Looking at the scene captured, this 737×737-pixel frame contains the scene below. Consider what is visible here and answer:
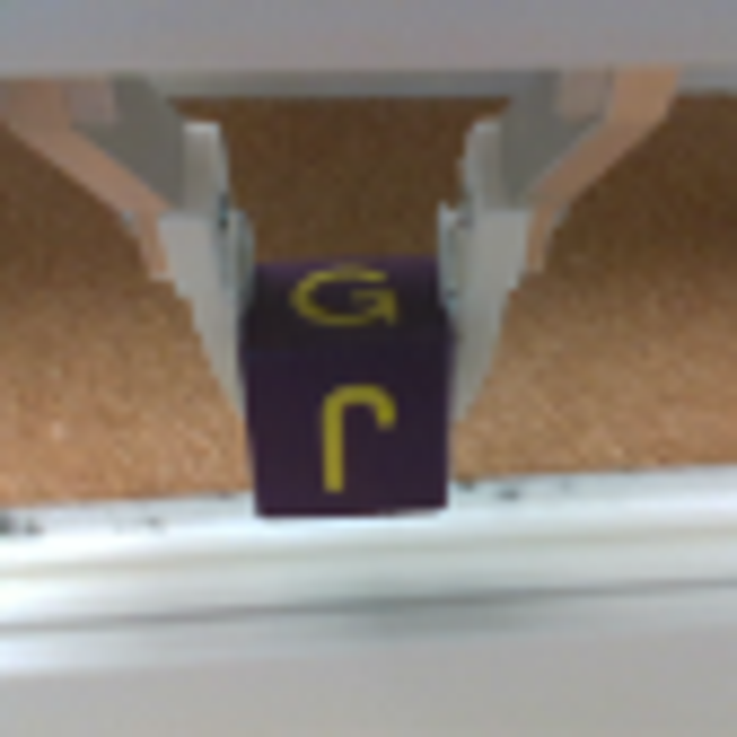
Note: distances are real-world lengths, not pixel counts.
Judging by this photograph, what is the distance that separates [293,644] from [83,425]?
0.301ft

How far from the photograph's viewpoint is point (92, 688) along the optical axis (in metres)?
0.22

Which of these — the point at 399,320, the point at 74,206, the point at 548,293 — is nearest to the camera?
the point at 399,320

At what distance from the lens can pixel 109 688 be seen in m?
0.22

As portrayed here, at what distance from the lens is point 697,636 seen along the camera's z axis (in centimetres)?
23.1

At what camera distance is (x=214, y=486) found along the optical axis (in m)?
0.25

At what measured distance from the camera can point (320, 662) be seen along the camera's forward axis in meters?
0.22

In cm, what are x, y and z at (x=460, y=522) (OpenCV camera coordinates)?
(2.3, 4.2, 25.7)

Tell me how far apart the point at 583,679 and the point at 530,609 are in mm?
20

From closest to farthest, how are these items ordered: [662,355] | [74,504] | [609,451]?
1. [74,504]
2. [609,451]
3. [662,355]

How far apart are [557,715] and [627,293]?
0.16 m

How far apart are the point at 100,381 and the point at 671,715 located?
18.5 cm

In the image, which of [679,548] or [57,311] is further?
[57,311]

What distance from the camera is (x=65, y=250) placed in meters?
0.35

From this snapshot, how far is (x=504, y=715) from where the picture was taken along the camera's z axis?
0.731ft

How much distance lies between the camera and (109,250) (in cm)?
35.2

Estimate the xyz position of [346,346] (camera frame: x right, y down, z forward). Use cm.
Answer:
(-0.5, -0.4, 15.3)

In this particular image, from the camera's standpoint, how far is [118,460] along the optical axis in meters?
0.26

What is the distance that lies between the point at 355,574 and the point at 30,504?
0.284 ft

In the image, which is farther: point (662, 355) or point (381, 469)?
point (662, 355)

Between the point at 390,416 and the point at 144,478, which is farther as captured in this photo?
the point at 144,478

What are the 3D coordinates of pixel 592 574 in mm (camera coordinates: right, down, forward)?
(57, 54, 244)

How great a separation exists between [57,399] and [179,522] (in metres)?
0.06
